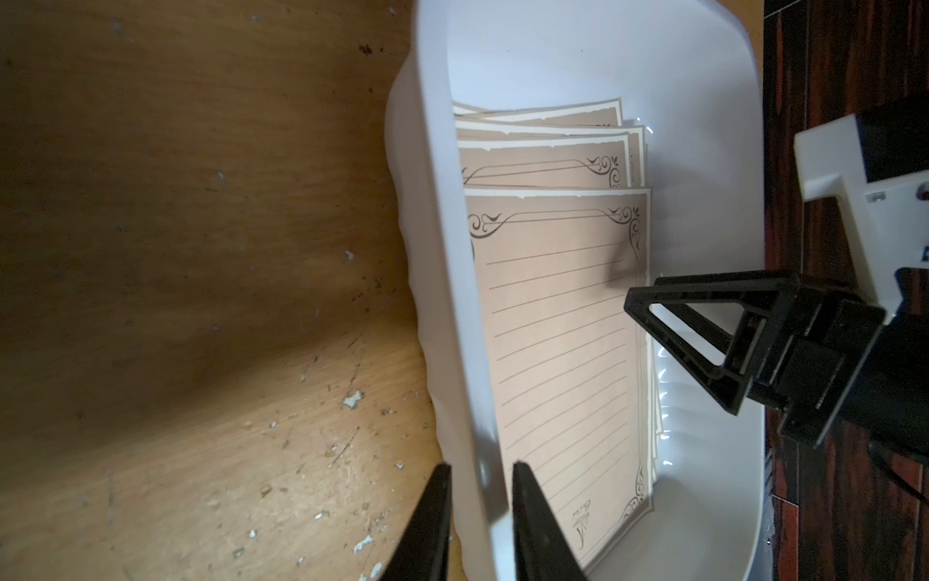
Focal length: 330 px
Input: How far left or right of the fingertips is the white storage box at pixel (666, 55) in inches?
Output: Right by 3.9 in.
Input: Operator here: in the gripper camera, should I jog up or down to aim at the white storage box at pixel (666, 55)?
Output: Up.
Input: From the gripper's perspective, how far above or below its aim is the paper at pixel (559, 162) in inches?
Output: Up by 2.7 in.
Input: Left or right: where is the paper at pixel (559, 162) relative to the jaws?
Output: Right.
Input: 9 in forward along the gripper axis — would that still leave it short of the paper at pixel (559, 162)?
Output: No.
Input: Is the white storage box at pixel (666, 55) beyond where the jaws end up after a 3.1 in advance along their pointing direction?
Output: Yes.
